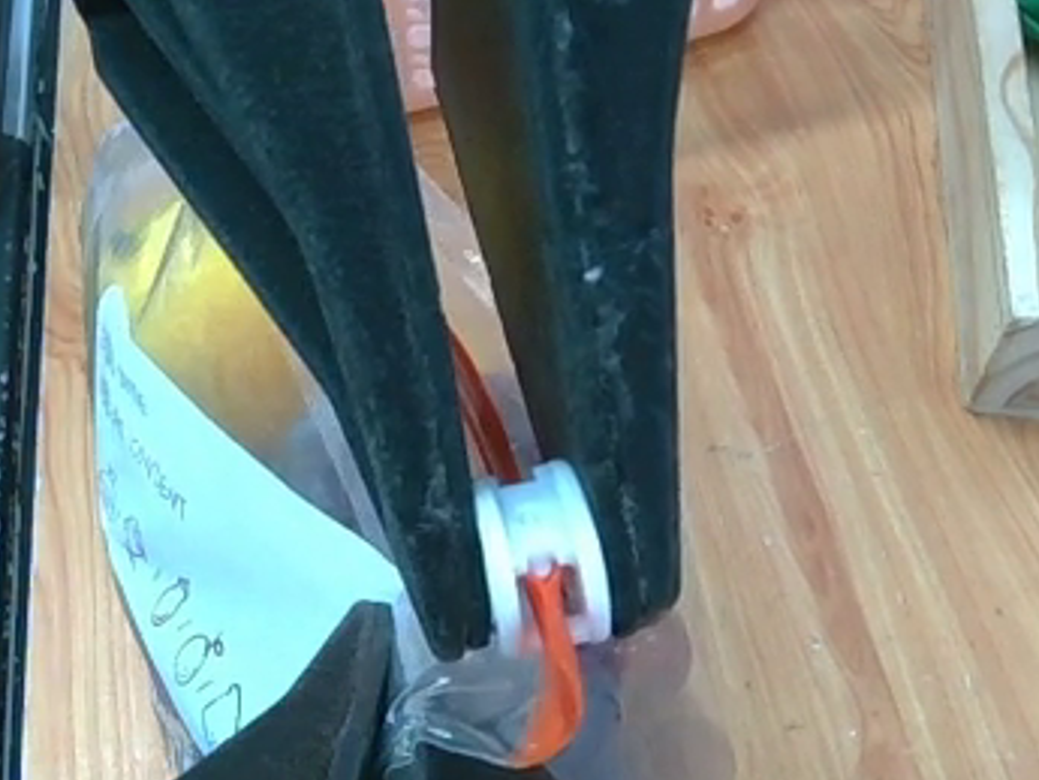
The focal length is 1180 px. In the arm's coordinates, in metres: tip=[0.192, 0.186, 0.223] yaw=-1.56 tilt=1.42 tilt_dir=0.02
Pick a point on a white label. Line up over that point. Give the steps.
White label: pixel (236, 573)
Going straight down, the gripper lands at: (395, 637)
Error right in the picture ≈ -0.023 m
Error up in the picture ≈ 0.013 m
Picture right, in the arm's axes = (cos(yaw), sin(yaw)) = (cos(-1.56), sin(-1.56)) = (0.011, -1.000)
Picture up, in the arm's axes = (-sin(yaw), cos(yaw)) = (1.000, 0.011)
Move = error right × picture right + error up × picture up = -0.023 × (0.011, -1.000) + 0.013 × (1.000, 0.011) = (0.013, 0.023) m
Goal = tip + move = (0.192, 0.186) + (0.013, 0.023) = (0.205, 0.209) m
Length of the move = √(0.013² + 0.023²) = 0.026 m
Lined up already (within 0.02 m)? 0.026 ≥ 0.02, so no
